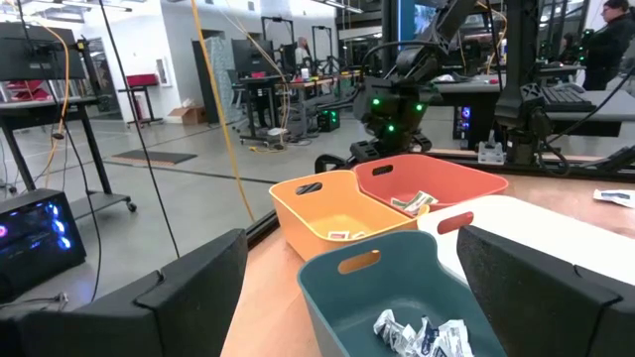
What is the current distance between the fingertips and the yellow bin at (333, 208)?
43.4 cm.

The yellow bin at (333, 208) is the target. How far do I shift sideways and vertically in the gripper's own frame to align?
Right: 1.1 cm, down: 17.2 cm.

